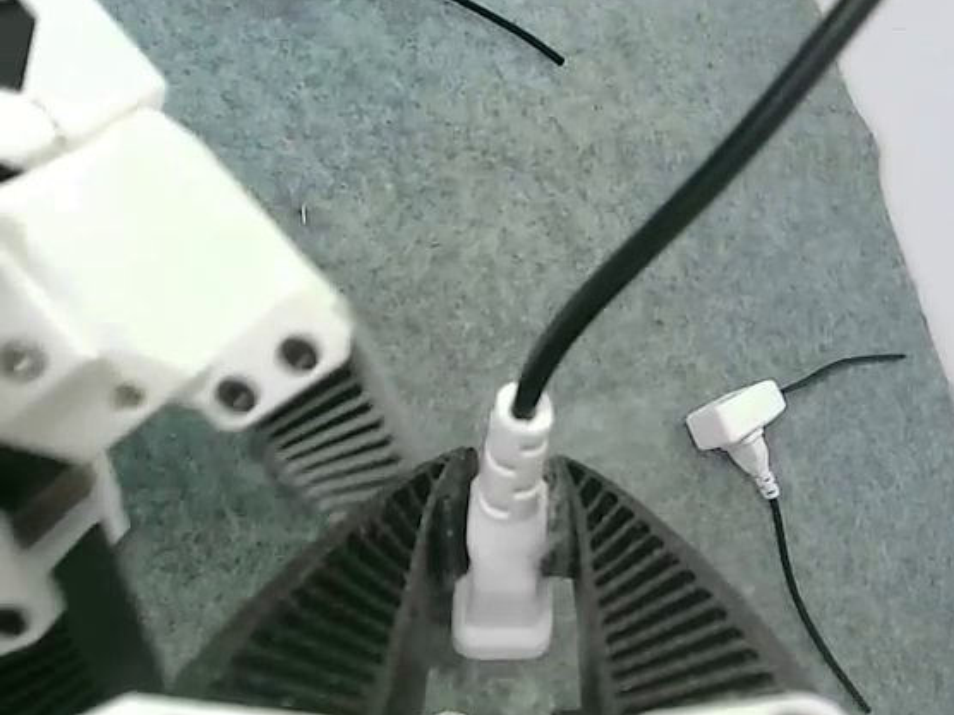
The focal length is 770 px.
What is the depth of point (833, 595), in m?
0.422
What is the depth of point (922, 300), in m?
0.525
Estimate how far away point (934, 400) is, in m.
0.502
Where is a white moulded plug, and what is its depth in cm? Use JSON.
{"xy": [503, 599], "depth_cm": 11.4}
